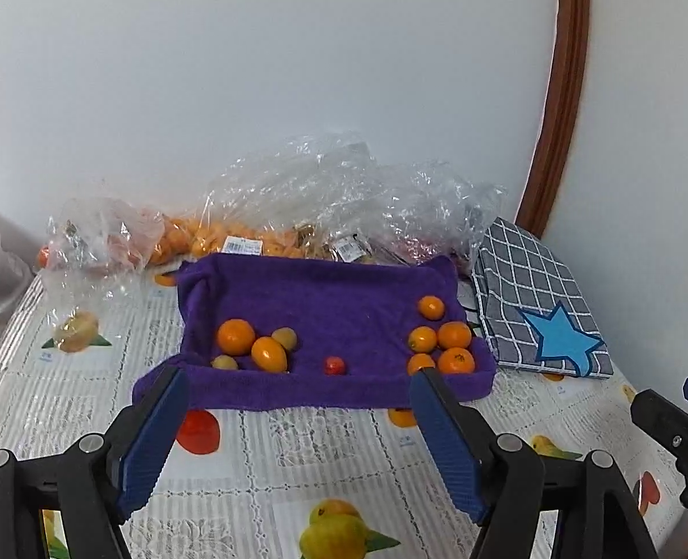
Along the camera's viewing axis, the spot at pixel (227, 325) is 35.0 cm out.
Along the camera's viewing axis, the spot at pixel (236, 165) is 49.5 cm out.
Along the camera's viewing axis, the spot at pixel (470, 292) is 56.3 cm out.
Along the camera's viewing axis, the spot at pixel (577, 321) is 49.4 cm out.
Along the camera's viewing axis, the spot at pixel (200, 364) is 30.3 cm out.
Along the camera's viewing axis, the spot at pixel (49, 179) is 43.0 cm out.
